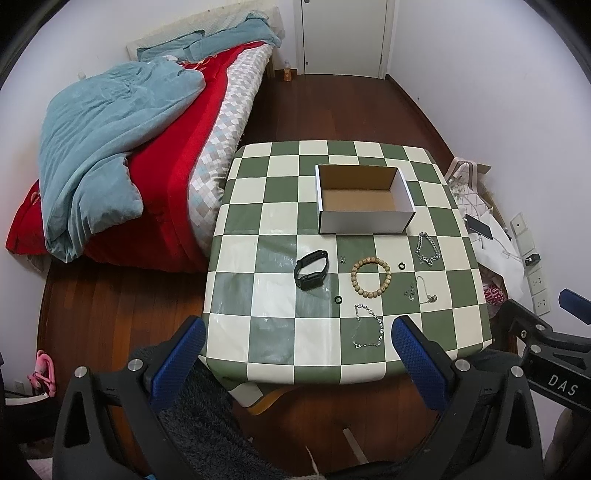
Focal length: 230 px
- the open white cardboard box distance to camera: 17.8 inches
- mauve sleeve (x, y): Not in frame
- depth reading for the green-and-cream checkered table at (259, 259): 15.8 inches
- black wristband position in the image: (311, 274)
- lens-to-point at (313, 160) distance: 20.2 inches
